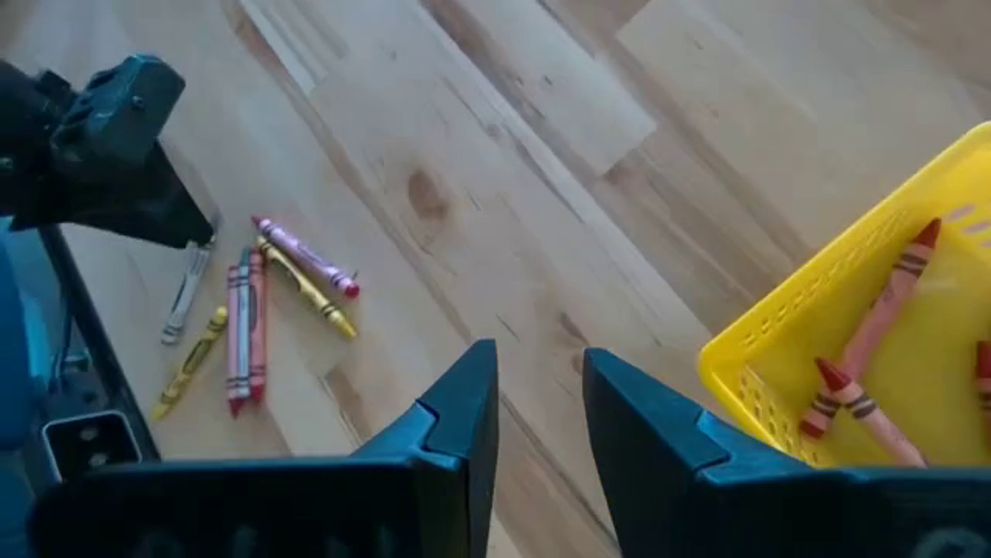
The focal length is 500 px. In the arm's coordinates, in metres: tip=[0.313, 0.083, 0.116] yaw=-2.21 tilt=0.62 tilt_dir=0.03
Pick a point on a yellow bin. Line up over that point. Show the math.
Yellow bin: pixel (953, 349)
Going straight down, the gripper lands at: (643, 349)
Gap right in the picture ~ 0.110 m
Gap up in the picture ~ 0.001 m
Picture right, in the arm's axes = (cos(yaw), sin(yaw)) = (cos(-2.21), sin(-2.21)) = (-0.597, -0.803)
Picture up, in the arm's axes = (-sin(yaw), cos(yaw)) = (0.803, -0.597)
Move = gap right * picture right + gap up * picture up = 0.110 * (-0.597, -0.803) + 0.001 * (0.803, -0.597) = (-0.065, -0.089) m
Target = tip + move = (0.313, 0.083) + (-0.065, -0.089) = (0.248, -0.006) m
Length of the move = sqrt((-0.065)**2 + (-0.089)**2) = 0.110 m
Already lined up (within 0.02 m)? 0.110 >= 0.02, so no
